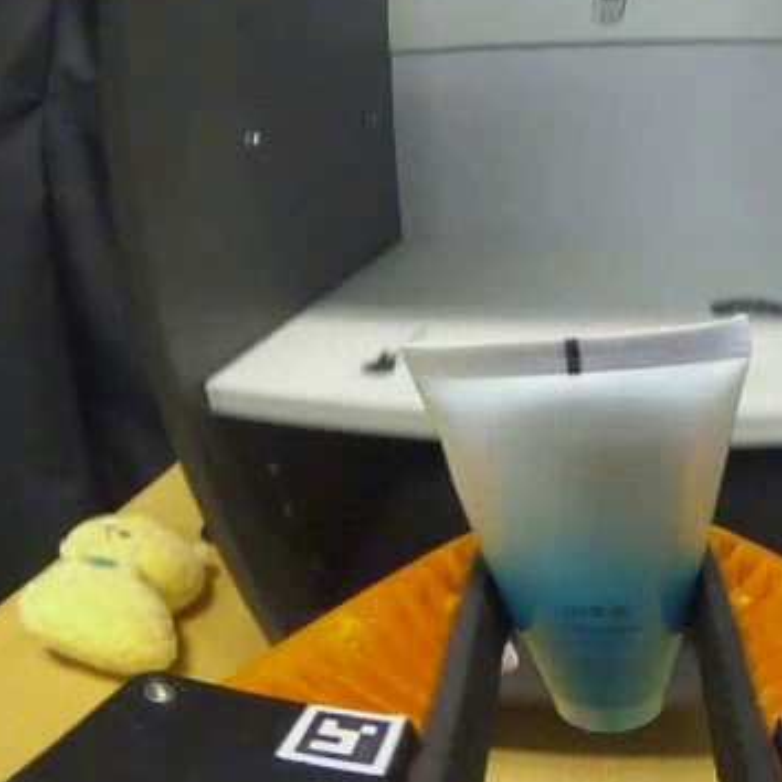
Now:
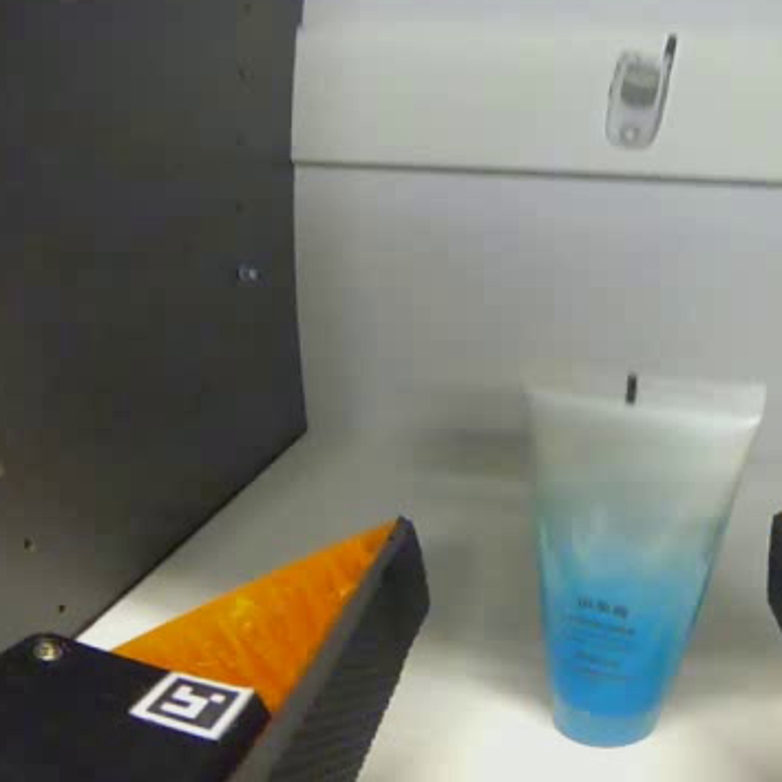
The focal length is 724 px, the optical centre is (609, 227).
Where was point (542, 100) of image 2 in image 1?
[548, 0]
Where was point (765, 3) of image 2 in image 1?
out of view
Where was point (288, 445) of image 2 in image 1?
[392, 245]
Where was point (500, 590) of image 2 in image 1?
[540, 293]
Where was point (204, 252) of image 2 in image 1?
[347, 101]
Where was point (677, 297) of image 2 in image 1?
[647, 120]
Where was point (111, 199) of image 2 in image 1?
[303, 61]
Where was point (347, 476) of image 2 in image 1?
[436, 256]
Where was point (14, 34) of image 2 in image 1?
out of view
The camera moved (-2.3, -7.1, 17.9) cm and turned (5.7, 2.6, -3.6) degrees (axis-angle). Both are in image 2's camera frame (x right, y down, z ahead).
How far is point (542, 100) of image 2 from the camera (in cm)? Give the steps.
In image 1: (548, 0)
Lens distortion: too large to triangulate
Depth by eye: about 31.2 cm
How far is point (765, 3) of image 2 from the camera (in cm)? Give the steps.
In image 1: out of view, so can't triangulate
Depth by eye: about 30.7 cm
